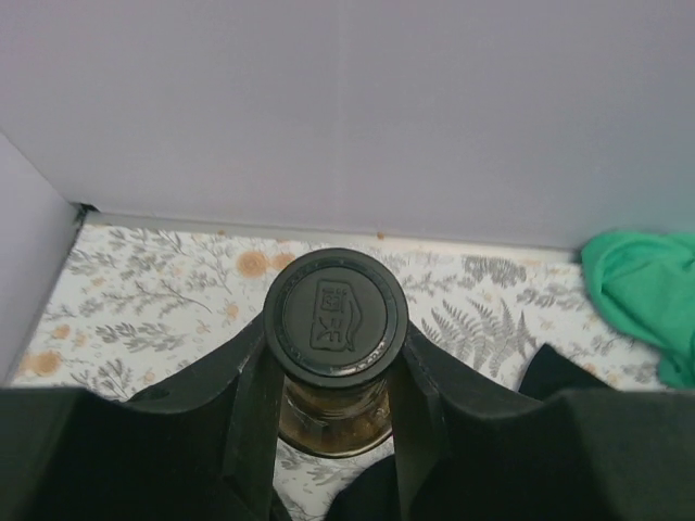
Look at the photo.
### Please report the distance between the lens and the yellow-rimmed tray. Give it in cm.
Not in frame

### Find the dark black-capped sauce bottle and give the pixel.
<335, 315>

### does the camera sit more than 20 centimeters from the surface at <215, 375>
No

